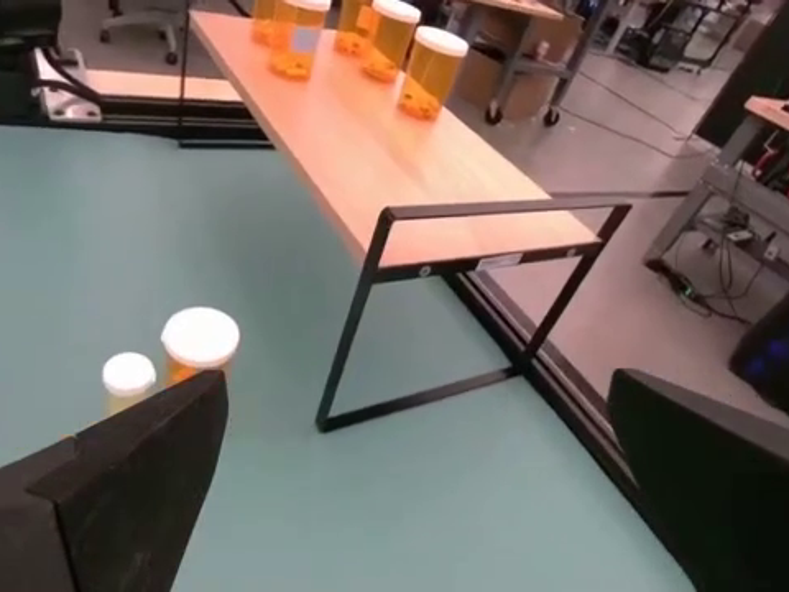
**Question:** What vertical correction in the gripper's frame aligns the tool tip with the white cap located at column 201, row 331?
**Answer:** 0.077 m down

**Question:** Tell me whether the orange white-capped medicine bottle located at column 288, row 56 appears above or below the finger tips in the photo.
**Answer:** above

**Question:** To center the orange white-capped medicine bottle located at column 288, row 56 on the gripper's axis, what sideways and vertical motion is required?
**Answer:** 0.078 m to the left, then 0.091 m up

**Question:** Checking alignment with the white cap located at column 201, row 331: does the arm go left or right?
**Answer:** left

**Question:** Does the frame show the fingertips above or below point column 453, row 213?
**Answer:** below

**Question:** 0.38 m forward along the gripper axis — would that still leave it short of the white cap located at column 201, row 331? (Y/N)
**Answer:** N

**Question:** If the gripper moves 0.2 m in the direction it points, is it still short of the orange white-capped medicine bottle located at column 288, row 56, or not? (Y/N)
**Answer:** Y

